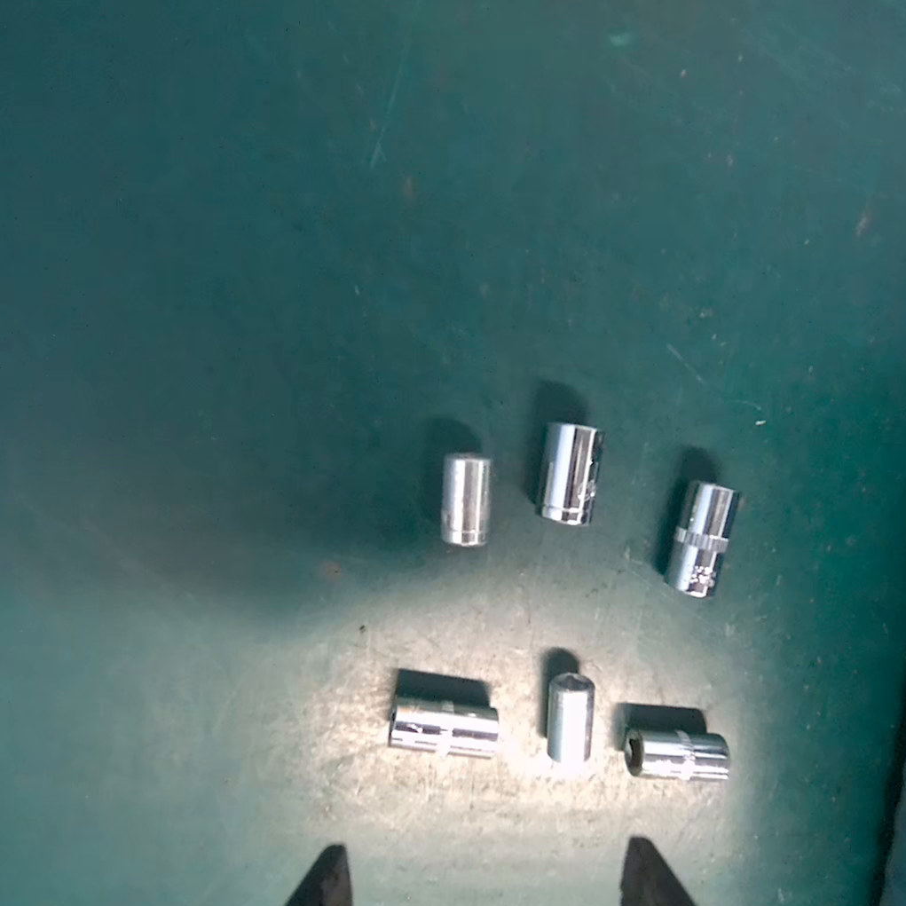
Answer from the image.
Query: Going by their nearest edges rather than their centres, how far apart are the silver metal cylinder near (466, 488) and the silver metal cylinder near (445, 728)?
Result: 3.6 cm
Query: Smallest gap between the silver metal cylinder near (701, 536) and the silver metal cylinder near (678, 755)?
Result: 3.7 cm
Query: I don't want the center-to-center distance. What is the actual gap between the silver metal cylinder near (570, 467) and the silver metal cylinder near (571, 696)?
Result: 3.8 cm
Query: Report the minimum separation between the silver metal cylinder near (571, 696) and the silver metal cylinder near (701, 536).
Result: 3.0 cm
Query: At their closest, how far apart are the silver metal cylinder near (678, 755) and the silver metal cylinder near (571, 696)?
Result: 1.3 cm
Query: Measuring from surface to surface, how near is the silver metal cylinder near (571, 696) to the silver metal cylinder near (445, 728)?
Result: 1.3 cm
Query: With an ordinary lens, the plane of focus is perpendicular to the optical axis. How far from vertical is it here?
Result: 80°
